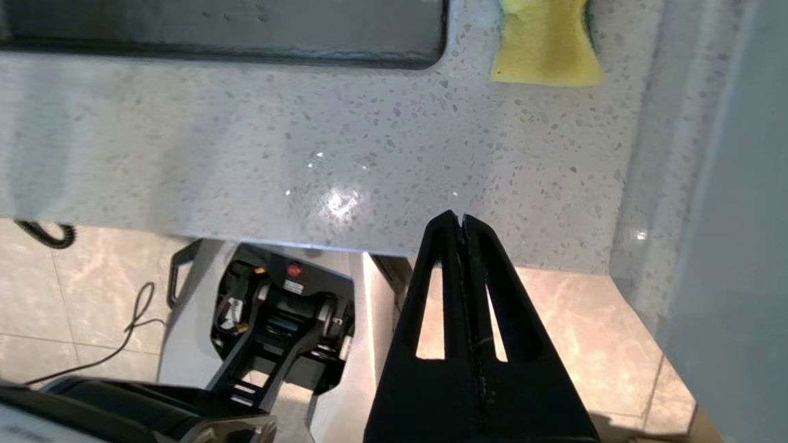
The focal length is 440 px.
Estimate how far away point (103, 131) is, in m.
0.257
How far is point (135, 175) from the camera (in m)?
0.263
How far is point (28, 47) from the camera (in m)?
0.263
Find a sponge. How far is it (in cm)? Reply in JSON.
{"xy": [544, 43], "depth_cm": 20.1}
